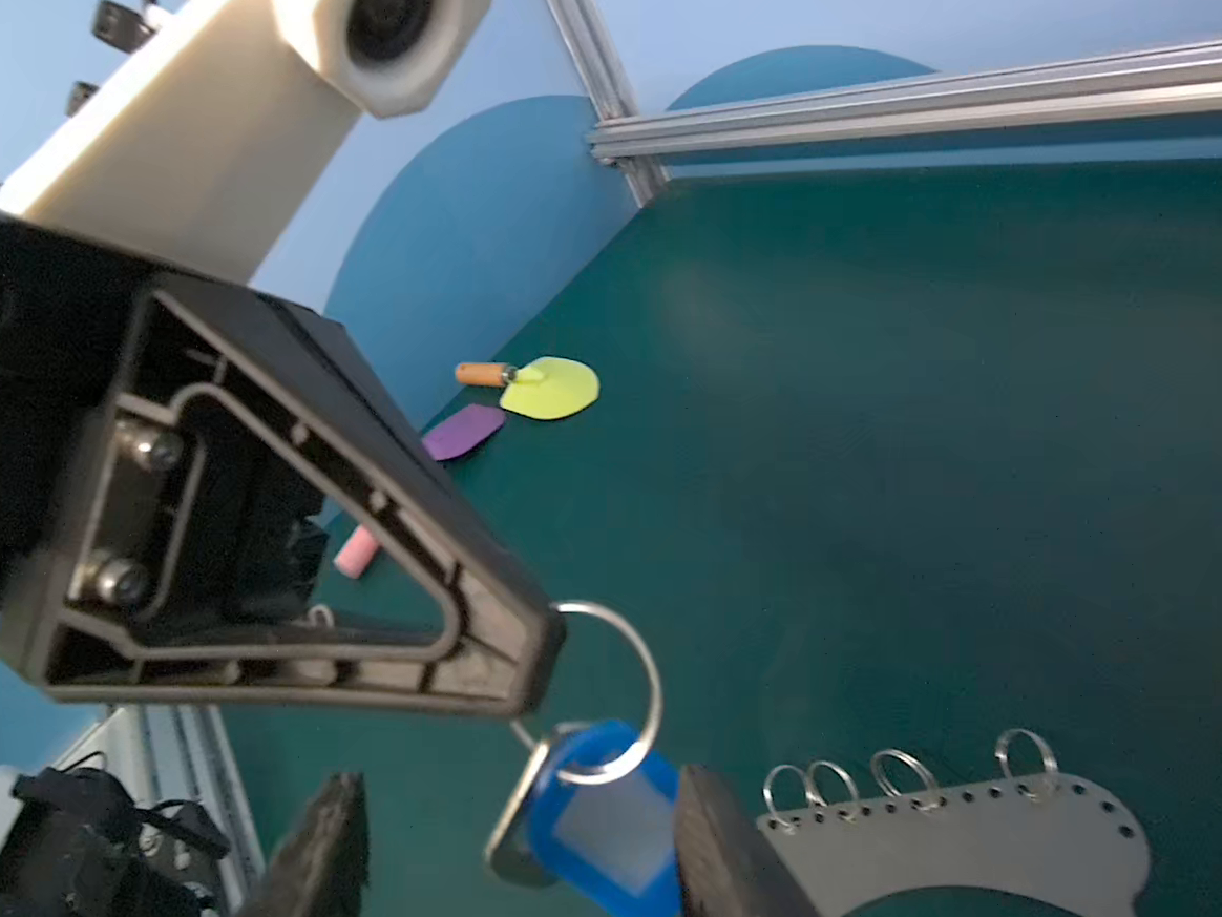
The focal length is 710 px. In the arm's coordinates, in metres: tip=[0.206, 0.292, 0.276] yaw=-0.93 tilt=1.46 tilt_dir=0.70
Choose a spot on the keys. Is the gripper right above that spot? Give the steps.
Keys: at (611, 836)
Where the gripper would land: (512, 808)
Gap right in the picture: about 0.009 m
Gap up in the picture: about -0.001 m
Picture right, in the arm's axes = (cos(yaw), sin(yaw)) = (cos(-0.93), sin(-0.93)) = (0.598, -0.802)
Picture up, in the arm's axes = (-sin(yaw), cos(yaw)) = (0.802, 0.598)
Move = gap right * picture right + gap up * picture up = 0.009 * (0.598, -0.802) + (-0.001) * (0.802, 0.598) = (0.005, -0.008) m
Goal = tip + move = (0.206, 0.292) + (0.005, -0.008) = (0.211, 0.284) m
Length of the move = sqrt(0.005^2 + (-0.008)^2) = 0.009 m
Lined up (within 0.02 m)? 0.009 < 0.02, so yes
